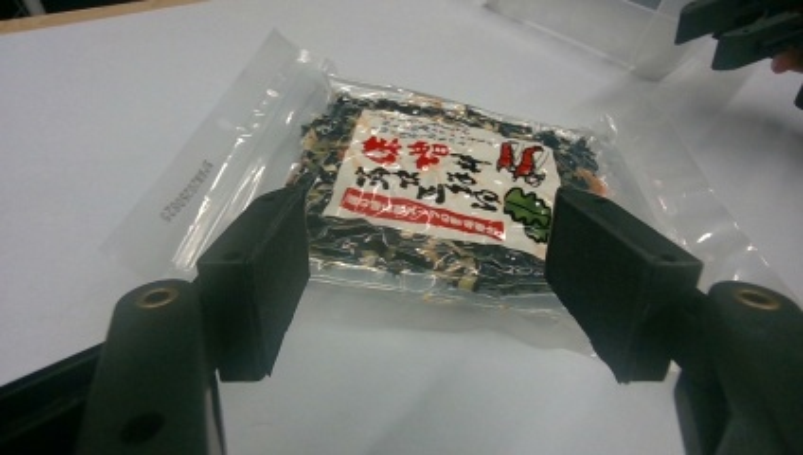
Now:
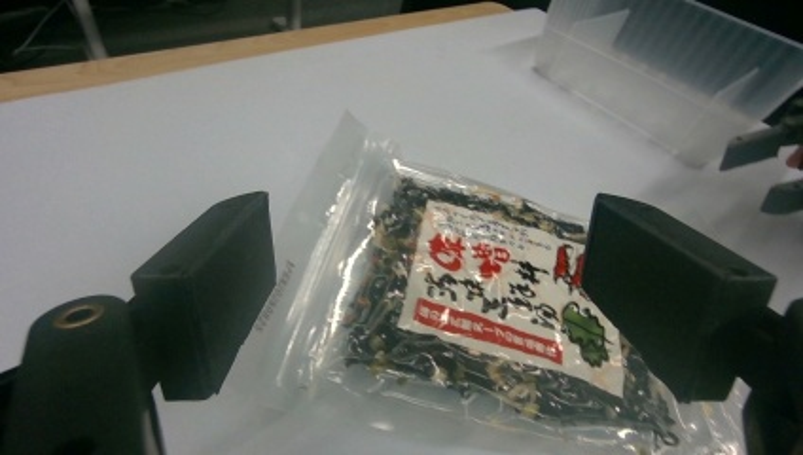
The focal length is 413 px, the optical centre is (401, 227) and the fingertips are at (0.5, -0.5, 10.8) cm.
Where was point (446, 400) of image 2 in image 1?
[377, 280]
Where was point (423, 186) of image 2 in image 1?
[359, 98]
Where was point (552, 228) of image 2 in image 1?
[497, 128]
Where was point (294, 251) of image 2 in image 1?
[213, 153]
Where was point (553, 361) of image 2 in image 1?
[494, 238]
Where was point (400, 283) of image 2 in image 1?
[329, 178]
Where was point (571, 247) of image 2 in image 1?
[516, 143]
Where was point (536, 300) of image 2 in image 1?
[477, 186]
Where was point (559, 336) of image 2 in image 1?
[501, 217]
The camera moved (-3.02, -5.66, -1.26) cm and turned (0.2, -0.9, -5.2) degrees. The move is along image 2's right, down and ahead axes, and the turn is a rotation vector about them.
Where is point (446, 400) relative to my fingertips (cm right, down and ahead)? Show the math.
Match in image 1: (377, 280)
Lens distortion: small
Corrected for the turn = (377, 280) rotated by (-0.2, 0.9, 5.2) degrees = (379, 279)
Parallax in y = 279 - 400 = -121 px
Pixels from centre = 279 - 227 = 52 px
Depth = (focal length · move down - pixels from centre · move ahead) / parallax = (413 · (-5.66) - 52 · (-1.26)) / (-121) = (-2337.58 - (-65.52)) / (-121) = -2272.06 / (-121) = 18.8 cm
Right of the camera = (x - centre x) · depth / focal length = (446 - 401) · 18.8 / 413 = 2.0 cm
Down from the camera = (y - centre y) · depth / focal length = (400 - 227) · 18.8 / 413 = 7.9 cm
From the fingertips = (right, down, depth) - fingertips = (2.0, 7.9, 18.8) - (0.5, -0.5, 10.8) = (1.5, 8.4, 8.0) cm
Between the fingers? no
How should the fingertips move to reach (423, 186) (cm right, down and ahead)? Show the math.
Match in image 1: (359, 98)
Lens distortion: small
Corrected for the turn = (359, 98) rotated by (-0.2, 0.9, 5.2) degrees = (377, 97)
Parallax in y = 97 - 186 = -89 px
Pixels from centre = 97 - 227 = -130 px
Depth = (focal length · move down - pixels from centre · move ahead) / parallax = (413 · (-5.66) - (-130) · (-1.26)) / (-89) = (-2337.58 - 163.8) / (-89) = -2501.38 / (-89) = 28.1 cm
Right of the camera = (x - centre x) · depth / focal length = (423 - 401) · 28.1 / 413 = 1.5 cm
Down from the camera = (y - centre y) · depth / focal length = (186 - 227) · 28.1 / 413 = -2.8 cm
From the fingertips = (right, down, depth) - fingertips = (1.5, -2.8, 28.1) - (0.5, -0.5, 10.8) = (1.0, -2.3, 17.3) cm
Between the fingers? no
